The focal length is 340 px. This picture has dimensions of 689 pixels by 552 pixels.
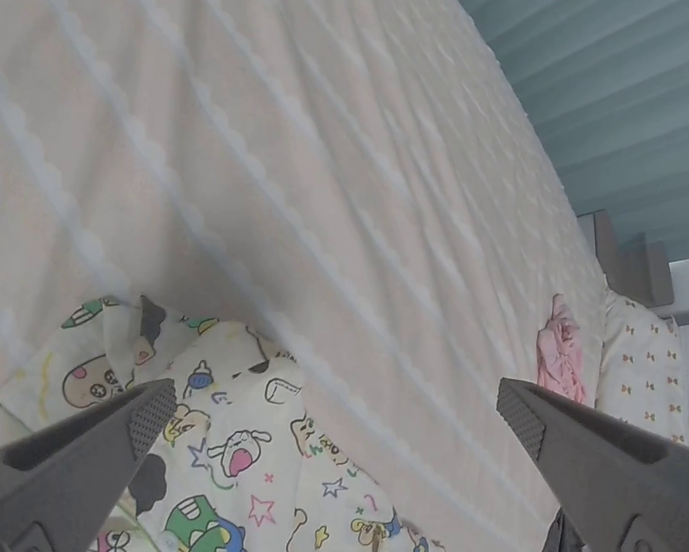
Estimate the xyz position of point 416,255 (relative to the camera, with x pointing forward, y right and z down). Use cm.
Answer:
(41.6, 8.7, -2.3)

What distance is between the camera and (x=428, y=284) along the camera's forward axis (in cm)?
42.6

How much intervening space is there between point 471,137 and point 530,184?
0.886 ft

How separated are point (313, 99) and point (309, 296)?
0.688 ft

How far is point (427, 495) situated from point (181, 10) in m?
0.589

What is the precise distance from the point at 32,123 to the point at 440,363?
47.1 cm

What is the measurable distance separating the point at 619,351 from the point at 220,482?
1188 millimetres

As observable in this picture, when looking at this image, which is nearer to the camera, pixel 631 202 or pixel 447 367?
pixel 447 367

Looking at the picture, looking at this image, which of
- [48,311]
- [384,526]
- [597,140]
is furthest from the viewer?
[597,140]

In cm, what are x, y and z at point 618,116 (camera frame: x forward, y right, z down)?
(91.8, 96.7, -51.1)

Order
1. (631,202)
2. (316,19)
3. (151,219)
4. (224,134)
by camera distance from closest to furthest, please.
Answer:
1. (151,219)
2. (224,134)
3. (316,19)
4. (631,202)

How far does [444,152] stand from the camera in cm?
49.7

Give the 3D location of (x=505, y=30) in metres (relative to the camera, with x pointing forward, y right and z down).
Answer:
(0.880, 0.540, -0.779)

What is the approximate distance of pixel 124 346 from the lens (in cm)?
20.8

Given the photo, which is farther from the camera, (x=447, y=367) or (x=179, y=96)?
(x=447, y=367)

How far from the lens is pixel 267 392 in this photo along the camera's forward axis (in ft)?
0.790

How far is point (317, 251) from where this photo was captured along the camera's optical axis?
0.322 m

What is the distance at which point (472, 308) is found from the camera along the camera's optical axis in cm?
48.4

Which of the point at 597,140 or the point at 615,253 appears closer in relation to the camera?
the point at 597,140

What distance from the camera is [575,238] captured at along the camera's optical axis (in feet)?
3.085

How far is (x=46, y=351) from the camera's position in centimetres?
17.5

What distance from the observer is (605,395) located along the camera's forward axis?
863mm

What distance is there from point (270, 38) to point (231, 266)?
0.250 metres
